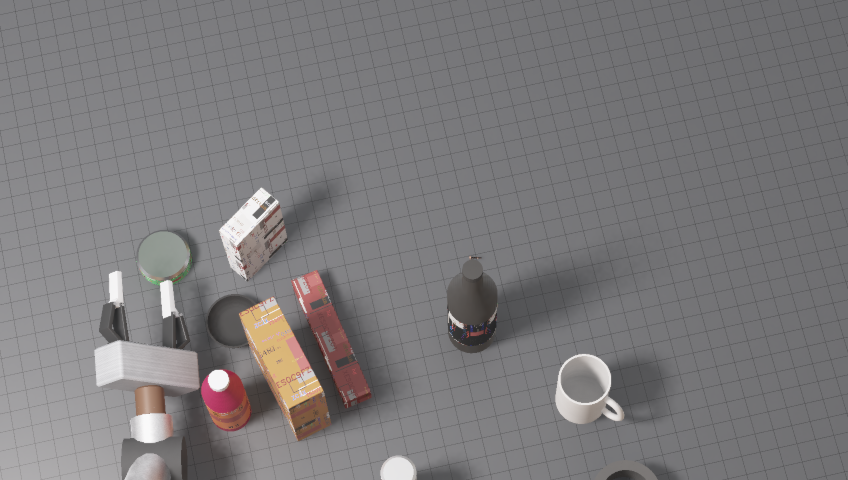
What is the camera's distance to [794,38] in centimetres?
359.6

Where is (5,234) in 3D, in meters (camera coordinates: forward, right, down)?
(3.508, -0.671, -0.009)

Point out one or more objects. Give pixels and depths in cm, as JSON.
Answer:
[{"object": "bowl", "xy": [228, 320], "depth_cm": 344.9}]

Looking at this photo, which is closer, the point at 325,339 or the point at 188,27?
the point at 325,339

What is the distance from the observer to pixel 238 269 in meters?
3.45

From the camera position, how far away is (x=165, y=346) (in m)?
3.33

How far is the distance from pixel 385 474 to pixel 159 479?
0.33 m

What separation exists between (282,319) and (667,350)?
620mm

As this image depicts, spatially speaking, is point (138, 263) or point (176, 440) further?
point (138, 263)

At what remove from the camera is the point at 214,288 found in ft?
11.39

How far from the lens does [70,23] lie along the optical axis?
362.9 centimetres

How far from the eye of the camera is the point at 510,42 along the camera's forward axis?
3603 millimetres

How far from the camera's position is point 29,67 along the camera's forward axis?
3604 mm

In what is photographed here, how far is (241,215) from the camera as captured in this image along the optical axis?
10.902 ft

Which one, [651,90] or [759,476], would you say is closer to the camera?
[759,476]

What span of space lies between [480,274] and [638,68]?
0.60 m

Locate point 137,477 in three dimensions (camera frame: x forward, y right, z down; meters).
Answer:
(3.132, -0.410, 0.340)

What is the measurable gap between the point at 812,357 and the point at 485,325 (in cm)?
52.8
